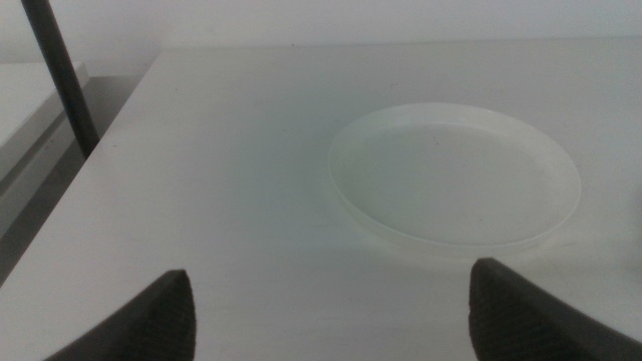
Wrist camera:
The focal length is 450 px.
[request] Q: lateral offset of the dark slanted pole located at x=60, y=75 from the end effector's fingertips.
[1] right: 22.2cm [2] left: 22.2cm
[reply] 2
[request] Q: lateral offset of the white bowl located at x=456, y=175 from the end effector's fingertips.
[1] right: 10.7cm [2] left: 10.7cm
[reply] 1
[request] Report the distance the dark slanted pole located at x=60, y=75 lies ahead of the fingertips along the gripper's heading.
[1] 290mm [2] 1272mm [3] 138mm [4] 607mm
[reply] 1
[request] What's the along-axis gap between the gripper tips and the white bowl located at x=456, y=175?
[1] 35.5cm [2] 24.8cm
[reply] 2
